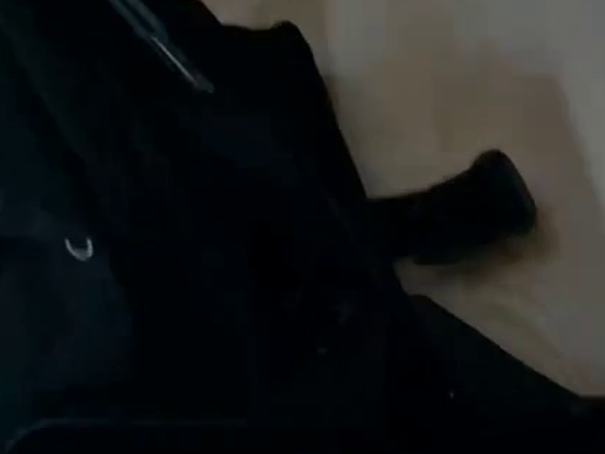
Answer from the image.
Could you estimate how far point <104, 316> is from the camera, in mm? 140
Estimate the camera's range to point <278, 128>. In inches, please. 5.8
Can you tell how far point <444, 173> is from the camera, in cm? 16.2
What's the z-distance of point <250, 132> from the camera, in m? 0.147
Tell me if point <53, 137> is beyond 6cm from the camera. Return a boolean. true
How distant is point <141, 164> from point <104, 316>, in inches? 1.8
